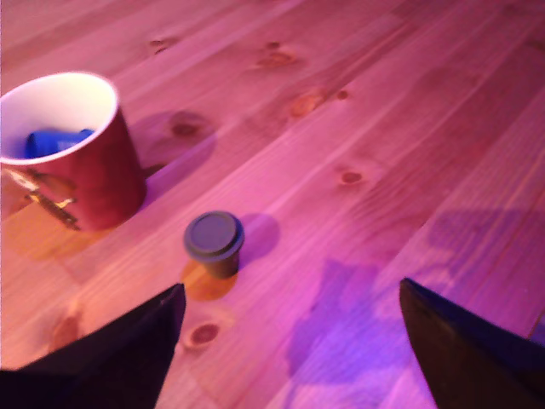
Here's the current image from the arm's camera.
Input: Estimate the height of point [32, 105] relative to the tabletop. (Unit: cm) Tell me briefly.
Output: It's 6.8 centimetres up.
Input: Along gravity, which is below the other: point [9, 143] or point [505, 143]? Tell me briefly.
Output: Point [505, 143] is lower.
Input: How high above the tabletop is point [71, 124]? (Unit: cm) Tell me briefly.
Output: Its height is 4.6 centimetres.
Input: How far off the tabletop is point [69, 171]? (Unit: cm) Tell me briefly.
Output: It's 6.8 centimetres up.
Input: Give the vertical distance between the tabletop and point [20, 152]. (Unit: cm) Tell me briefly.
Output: Its height is 5.3 centimetres.
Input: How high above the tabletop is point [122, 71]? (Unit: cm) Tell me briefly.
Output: It's 0.0 centimetres up.
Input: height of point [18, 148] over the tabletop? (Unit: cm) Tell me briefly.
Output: Its height is 5.5 centimetres.
